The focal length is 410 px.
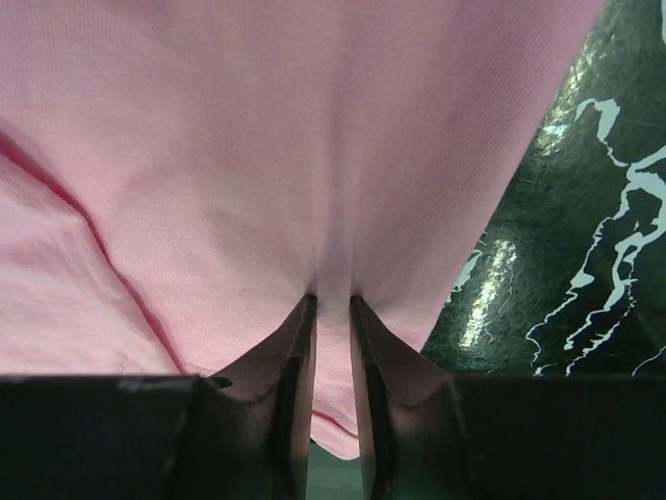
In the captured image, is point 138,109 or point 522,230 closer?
point 138,109

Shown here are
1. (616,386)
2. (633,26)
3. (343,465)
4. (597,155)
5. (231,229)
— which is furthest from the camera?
(343,465)

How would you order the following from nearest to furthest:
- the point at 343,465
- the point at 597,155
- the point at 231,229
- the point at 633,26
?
the point at 633,26 < the point at 597,155 < the point at 231,229 < the point at 343,465

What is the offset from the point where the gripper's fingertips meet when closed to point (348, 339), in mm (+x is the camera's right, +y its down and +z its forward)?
(6, 13, 9)

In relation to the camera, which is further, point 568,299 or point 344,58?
point 568,299

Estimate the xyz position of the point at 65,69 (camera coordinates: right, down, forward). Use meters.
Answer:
(-0.065, -0.044, 0.096)

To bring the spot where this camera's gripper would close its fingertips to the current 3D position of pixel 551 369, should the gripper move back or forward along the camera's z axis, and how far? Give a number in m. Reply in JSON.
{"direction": "forward", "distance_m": 0.022}

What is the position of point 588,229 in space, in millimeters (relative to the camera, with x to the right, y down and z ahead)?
(75, -7, 121)

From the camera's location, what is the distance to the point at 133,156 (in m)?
0.110

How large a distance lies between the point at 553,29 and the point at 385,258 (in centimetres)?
7.3

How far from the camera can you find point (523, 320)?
0.496 feet

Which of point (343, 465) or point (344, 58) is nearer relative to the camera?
point (344, 58)

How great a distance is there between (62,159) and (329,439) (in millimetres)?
161

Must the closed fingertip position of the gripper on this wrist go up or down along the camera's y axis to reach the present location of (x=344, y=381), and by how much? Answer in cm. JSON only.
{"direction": "down", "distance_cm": 3.5}

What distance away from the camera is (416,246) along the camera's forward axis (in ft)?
0.414

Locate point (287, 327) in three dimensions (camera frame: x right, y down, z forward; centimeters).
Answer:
(-1.4, 2.0, 11.3)

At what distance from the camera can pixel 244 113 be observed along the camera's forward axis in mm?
101

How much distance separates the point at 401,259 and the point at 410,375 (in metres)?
0.056

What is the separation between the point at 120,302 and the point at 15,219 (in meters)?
0.042

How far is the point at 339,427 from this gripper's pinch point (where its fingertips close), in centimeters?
7.3

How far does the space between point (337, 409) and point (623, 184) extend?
0.459 feet

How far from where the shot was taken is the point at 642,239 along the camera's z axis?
0.122 meters

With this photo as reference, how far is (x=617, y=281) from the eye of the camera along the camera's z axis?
0.135 m

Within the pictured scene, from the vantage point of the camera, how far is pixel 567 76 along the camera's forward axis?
92mm

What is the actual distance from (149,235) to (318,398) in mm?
102

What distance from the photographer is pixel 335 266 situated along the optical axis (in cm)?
13.3

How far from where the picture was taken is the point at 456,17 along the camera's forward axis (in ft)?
0.277
